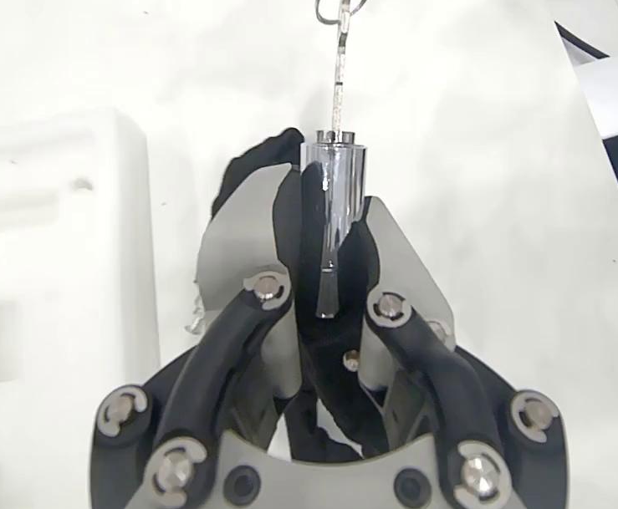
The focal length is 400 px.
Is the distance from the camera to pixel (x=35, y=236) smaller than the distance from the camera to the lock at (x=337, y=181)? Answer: no
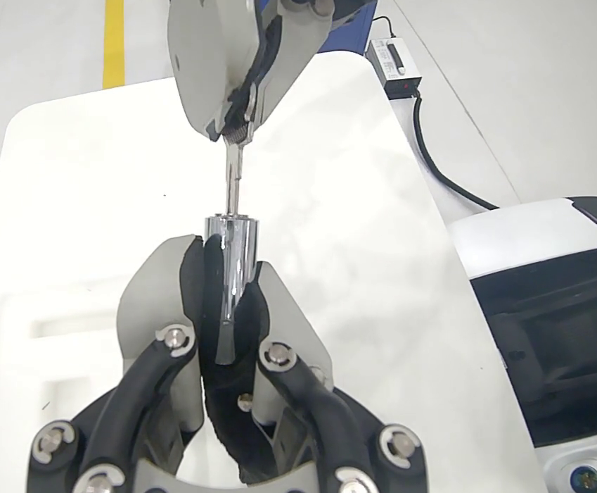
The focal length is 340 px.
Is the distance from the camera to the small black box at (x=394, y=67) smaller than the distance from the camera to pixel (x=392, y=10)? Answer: yes
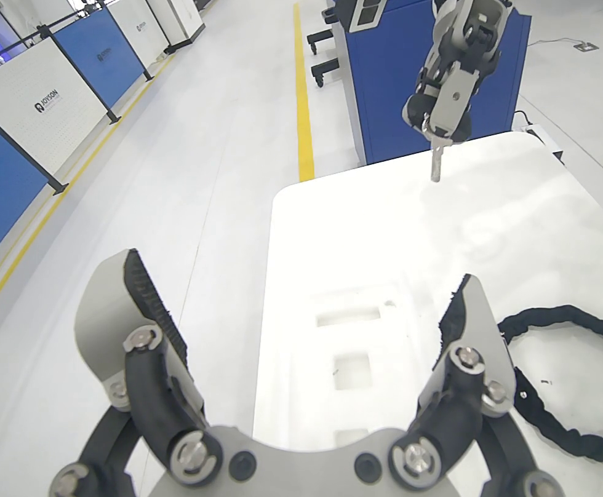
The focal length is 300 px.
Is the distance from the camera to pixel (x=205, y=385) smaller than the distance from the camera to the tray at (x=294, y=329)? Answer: no
